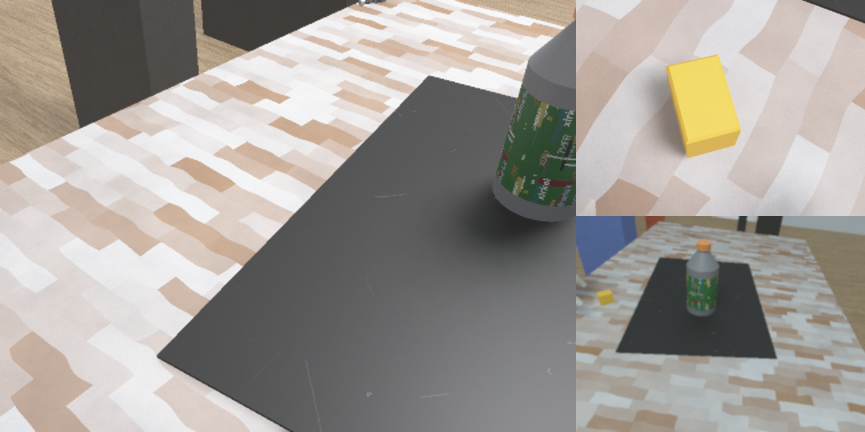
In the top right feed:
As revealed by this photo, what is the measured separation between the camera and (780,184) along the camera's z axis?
6.45 inches

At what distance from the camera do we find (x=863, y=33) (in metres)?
0.19

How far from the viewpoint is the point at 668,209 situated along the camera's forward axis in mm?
159

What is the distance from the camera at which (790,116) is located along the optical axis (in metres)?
0.17

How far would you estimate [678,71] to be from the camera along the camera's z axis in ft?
0.48

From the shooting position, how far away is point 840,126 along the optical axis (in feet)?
0.57

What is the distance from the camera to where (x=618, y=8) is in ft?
0.60

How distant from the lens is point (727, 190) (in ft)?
0.53

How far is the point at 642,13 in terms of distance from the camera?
184 millimetres
